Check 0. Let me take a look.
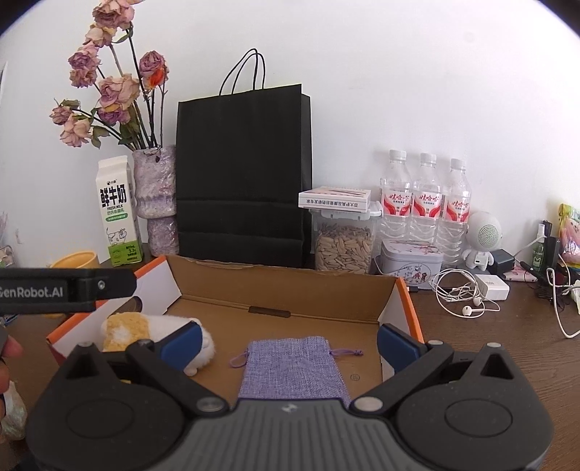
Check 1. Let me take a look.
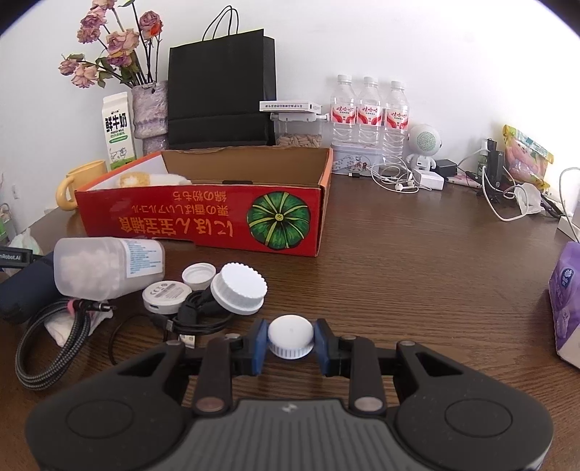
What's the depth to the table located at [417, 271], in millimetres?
247 millimeters
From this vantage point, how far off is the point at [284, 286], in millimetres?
229 millimeters
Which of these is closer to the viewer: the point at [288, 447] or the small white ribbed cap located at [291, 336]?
the point at [288, 447]
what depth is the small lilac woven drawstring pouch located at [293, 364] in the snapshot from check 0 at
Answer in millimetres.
258 millimeters
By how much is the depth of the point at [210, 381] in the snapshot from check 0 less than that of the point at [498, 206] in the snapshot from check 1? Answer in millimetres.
196 millimeters
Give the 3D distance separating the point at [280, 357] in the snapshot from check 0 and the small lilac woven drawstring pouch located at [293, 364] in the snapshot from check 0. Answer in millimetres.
17 millimeters
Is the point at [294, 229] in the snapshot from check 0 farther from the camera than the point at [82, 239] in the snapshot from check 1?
yep
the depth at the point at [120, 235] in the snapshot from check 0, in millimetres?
491 millimeters
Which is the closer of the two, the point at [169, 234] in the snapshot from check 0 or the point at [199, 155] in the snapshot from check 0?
the point at [199, 155] in the snapshot from check 0
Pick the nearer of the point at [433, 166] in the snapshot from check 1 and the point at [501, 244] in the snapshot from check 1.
the point at [501, 244] in the snapshot from check 1
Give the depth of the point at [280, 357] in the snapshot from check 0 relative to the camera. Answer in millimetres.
269 millimeters
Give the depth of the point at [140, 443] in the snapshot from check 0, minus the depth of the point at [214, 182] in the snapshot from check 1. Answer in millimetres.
-437 millimeters
